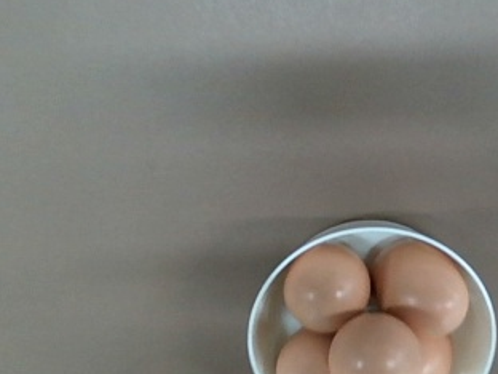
Quick one: depth of the egg at pixel <326, 290>? Answer: 0.281 metres
Would the egg at pixel <326, 290> go between two walls 0.029 metres apart? Reply YES or NO. Answer: NO
